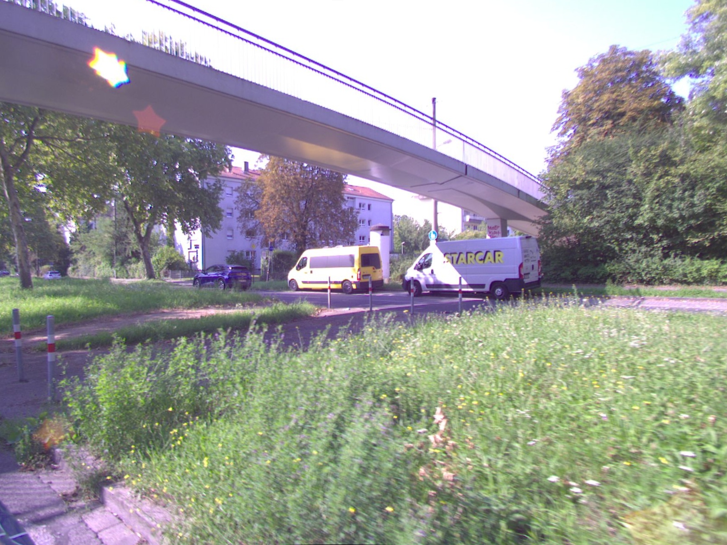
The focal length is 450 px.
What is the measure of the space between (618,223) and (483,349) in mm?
20596

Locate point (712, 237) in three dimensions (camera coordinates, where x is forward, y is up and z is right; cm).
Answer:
(2022, 145, 1488)

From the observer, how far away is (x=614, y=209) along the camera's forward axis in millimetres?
22443

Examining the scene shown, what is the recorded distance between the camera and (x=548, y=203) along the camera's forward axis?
83.4 feet

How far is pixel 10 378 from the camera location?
278 inches

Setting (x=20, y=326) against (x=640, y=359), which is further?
(x=20, y=326)

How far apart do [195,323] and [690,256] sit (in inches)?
845

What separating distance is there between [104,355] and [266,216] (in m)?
29.3

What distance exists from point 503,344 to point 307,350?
3.95m

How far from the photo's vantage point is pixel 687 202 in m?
20.1

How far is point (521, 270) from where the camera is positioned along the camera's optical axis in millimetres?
17774

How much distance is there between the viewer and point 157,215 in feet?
135

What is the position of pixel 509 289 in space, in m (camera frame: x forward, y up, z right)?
(18.15, -0.67, 5.71)

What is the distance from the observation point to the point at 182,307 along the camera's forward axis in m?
14.3

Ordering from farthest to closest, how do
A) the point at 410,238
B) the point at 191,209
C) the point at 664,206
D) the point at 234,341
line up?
the point at 410,238 → the point at 191,209 → the point at 664,206 → the point at 234,341

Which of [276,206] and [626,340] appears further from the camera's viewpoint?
[276,206]

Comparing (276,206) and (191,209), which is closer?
(276,206)

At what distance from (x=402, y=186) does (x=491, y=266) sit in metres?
5.13

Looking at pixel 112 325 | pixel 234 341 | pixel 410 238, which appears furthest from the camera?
pixel 410 238

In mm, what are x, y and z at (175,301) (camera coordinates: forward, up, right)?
(17392, -1114, -7403)

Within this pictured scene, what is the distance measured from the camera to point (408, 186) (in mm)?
20212

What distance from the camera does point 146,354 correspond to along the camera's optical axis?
8416 millimetres

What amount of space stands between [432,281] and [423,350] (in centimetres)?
1430
